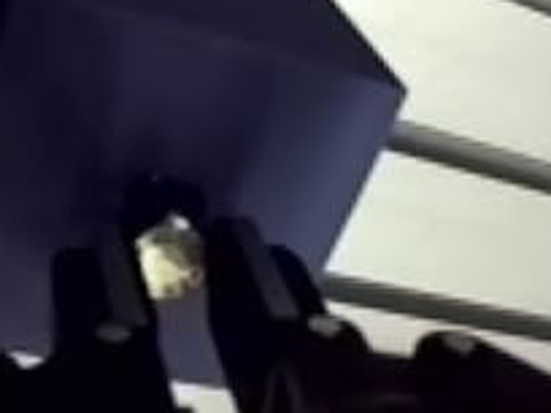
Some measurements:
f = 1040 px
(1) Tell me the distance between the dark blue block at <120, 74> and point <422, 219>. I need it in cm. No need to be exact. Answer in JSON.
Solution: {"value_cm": 14}
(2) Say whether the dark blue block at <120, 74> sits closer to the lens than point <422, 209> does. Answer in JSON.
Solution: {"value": true}
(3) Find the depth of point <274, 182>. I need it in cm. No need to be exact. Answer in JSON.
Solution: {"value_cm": 19}
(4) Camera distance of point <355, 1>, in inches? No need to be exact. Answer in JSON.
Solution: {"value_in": 10}
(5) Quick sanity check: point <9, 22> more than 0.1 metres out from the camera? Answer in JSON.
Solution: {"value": true}
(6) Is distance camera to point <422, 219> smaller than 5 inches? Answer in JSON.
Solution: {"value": false}
